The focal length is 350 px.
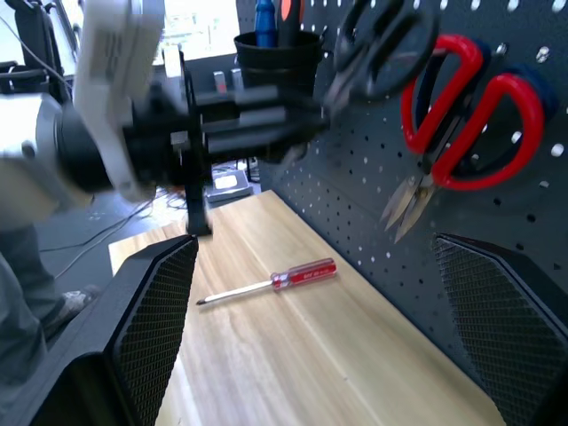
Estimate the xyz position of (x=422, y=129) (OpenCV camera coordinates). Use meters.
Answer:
(0.095, -0.056, 0.231)

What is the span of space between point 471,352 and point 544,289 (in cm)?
2.6

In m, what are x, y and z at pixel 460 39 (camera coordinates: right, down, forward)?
(0.106, -0.102, 0.203)

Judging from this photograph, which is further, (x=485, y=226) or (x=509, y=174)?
(x=485, y=226)

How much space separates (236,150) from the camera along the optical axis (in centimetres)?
18.2

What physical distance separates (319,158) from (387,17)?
28.1cm

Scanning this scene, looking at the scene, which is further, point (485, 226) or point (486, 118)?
point (485, 226)

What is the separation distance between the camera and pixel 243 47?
28.7cm

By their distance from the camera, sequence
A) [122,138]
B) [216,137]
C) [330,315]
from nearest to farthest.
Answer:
[122,138], [216,137], [330,315]

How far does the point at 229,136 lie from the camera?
0.592 ft

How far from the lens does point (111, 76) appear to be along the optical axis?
0.422 feet

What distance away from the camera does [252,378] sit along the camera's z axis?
0.344 m

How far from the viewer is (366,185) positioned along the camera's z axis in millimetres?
371

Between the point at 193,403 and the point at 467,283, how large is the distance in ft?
1.045

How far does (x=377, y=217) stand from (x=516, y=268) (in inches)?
12.02

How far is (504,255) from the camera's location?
7.8 centimetres

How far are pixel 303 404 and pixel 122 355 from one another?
11.89 inches

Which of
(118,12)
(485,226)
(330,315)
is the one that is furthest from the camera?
(330,315)

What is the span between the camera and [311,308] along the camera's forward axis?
40.9 cm

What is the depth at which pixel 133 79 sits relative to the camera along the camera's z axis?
0.441ft

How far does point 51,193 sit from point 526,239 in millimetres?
282

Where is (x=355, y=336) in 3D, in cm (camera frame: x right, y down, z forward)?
(8.2, 13.1, 37.1)

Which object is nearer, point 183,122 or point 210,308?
point 183,122
